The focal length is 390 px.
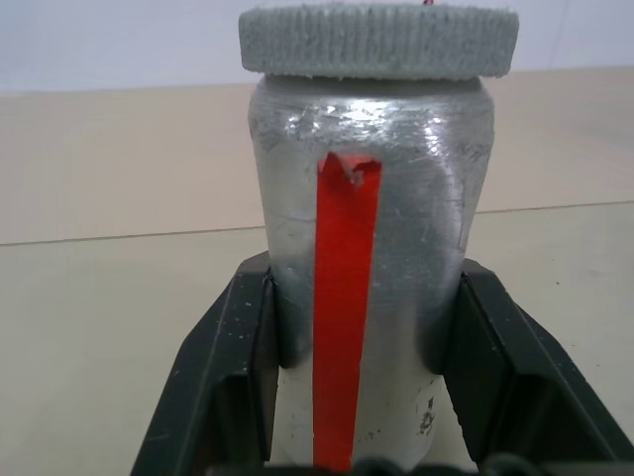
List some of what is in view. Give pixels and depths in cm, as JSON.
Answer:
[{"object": "upright jar", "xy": [372, 289], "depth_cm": 6.5}]

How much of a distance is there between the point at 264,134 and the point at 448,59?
3.1cm

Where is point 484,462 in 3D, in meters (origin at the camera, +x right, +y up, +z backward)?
(0.029, -0.038, -0.066)

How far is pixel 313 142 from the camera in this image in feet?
0.199

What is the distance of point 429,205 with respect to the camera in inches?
2.44

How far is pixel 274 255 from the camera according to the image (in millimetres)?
73

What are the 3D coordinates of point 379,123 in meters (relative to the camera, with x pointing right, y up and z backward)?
(0.009, 0.018, -0.059)

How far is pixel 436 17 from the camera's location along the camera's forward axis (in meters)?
0.055

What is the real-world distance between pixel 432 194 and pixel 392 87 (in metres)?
0.018

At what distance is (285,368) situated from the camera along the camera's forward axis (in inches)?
3.38

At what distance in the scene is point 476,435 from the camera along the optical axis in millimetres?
68

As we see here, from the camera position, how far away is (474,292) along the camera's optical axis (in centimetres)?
7.3

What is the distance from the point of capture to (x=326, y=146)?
0.198ft

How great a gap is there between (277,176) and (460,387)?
0.053 meters

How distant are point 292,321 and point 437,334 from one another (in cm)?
2.8
